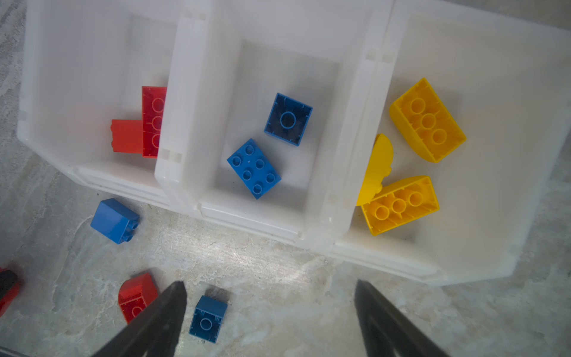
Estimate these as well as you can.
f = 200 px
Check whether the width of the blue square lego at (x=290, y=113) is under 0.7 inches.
no

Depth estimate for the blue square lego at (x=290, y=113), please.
16.8 centimeters or so.

